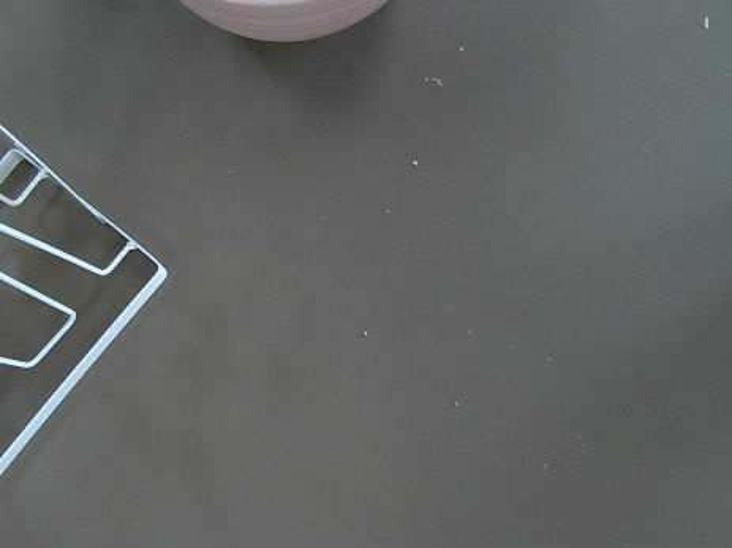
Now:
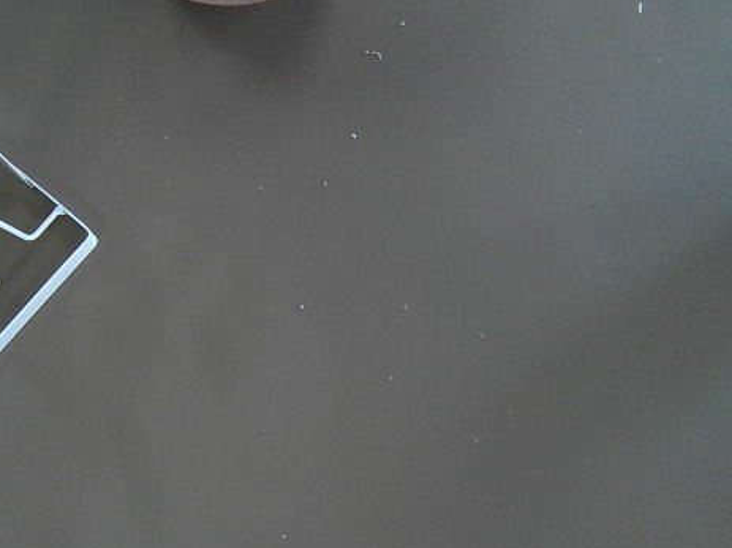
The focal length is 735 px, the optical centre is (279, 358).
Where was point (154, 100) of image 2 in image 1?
[218, 135]
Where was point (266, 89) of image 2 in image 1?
[327, 120]
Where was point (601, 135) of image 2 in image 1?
[669, 153]
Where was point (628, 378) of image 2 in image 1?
[703, 400]
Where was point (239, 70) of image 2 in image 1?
[300, 103]
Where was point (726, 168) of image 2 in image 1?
out of view
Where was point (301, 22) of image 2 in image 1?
[360, 53]
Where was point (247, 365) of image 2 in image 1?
[313, 392]
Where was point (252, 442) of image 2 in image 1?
[319, 469]
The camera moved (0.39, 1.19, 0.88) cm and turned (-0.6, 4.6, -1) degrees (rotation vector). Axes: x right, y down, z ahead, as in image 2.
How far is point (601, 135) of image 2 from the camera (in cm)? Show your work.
Same point in image 1: (669, 153)
Lens distortion: small
Without the rotation = (669, 153) rotated by (0.6, -4.6, 1) degrees = (601, 159)
Parallax in y = 159 - 135 = 24 px
Pixels from centre = 159 - 358 = -199 px
Depth = (focal length × move down - pixels from centre × move ahead) / parallax = (735 × 1.19 - (-199) × 0.88) / 24 = (874.65 - (-175.12)) / 24 = 1049.77 / 24 = 43.7 cm
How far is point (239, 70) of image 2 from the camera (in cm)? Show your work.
Same point in image 1: (300, 103)
Lens distortion: small
Without the rotation = (300, 103) rotated by (0.6, -4.6, 1) degrees = (245, 94)
Parallax in y = 94 - 70 = 24 px
Pixels from centre = 94 - 358 = -264 px
Depth = (focal length × move down - pixels from centre × move ahead) / parallax = (735 × 1.19 - (-264) × 0.88) / 24 = (874.65 - (-232.32)) / 24 = 1106.97 / 24 = 46.1 cm
